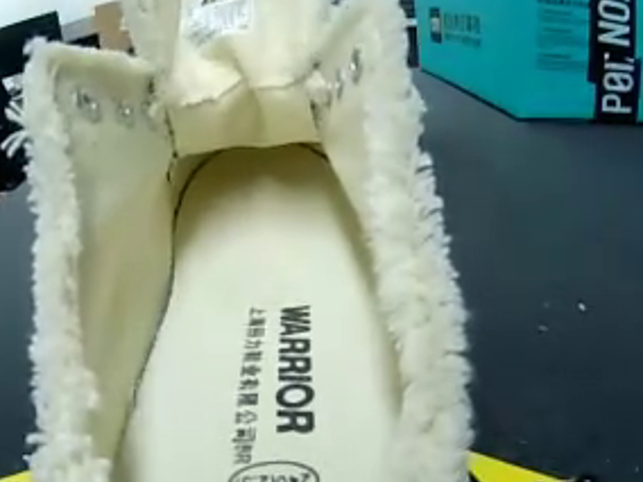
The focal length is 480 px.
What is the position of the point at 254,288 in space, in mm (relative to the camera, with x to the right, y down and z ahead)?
(-19, 13, 132)

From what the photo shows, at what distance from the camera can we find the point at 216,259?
5.59 inches

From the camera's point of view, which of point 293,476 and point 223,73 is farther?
point 223,73

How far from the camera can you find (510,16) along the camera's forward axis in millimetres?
366

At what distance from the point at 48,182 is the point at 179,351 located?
53 millimetres

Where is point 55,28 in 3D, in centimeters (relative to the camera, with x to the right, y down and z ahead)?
(-165.1, -141.3, 248.8)

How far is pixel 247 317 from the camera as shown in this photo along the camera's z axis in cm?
12.3

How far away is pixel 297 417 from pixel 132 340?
43 millimetres

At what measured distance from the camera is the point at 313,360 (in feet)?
0.36

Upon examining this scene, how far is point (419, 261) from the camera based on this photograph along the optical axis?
0.08 m

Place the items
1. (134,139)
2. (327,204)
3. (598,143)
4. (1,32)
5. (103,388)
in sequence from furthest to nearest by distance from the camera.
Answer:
(1,32) → (598,143) → (327,204) → (134,139) → (103,388)

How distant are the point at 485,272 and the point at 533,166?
0.15m

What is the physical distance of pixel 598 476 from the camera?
0.317 ft

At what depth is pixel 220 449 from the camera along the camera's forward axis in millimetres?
90

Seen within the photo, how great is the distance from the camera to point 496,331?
15.3cm

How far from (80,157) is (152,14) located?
0.10m

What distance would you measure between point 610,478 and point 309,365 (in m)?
0.09

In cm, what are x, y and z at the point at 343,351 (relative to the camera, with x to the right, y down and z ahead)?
(0.5, 2.6, 11.1)

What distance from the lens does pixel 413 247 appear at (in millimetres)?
77

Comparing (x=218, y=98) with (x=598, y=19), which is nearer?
(x=218, y=98)

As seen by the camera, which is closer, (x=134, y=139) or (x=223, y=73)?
(x=134, y=139)

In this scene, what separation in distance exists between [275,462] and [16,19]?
3.57 meters

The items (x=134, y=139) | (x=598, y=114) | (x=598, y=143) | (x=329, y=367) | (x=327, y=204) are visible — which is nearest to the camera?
(x=329, y=367)
